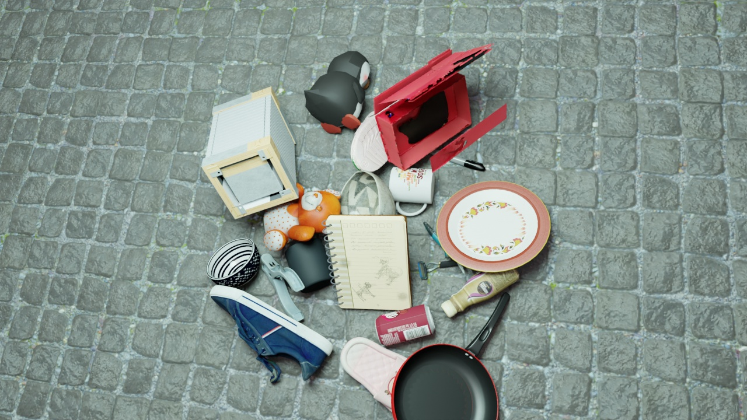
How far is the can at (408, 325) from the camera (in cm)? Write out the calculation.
Edge pixels: (377, 333), (432, 318)
Real span across the line of sight ≈ 11.7 cm
Span in pixels = √((432 − 377)² + (333 − 318)²) = 57 px
Focal length ≈ 540 px
Depth = focal length × real span ÷ span in pixels = 540 × 11.7 ÷ 57 = 110.8 cm
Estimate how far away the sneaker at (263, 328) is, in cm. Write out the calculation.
Edge pixels: (209, 293), (324, 360)
Real span across the line of sight ≈ 27.9 cm
Span in pixels = √((324 − 209)² + (360 − 293)²) = 133 px
Depth = focal length × real span ÷ span in pixels = 540 × 27.9 ÷ 133 = 113.3 cm
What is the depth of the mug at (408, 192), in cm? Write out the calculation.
Edge pixels: (412, 168), (412, 216)
Real span across the line of sight ≈ 10.7 cm
Span in pixels = 216 − 168 = 48 px
Depth = focal length × real span ÷ span in pixels = 540 × 10.7 ÷ 48 = 120.4 cm
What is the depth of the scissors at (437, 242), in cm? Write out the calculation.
Edge pixels: (423, 222), (465, 274)
Real span across the line of sight ≈ 14.2 cm
Span in pixels = √((465 − 423)² + (274 − 222)²) = 67 px
Depth = focal length × real span ÷ span in pixels = 540 × 14.2 ÷ 67 = 114.4 cm
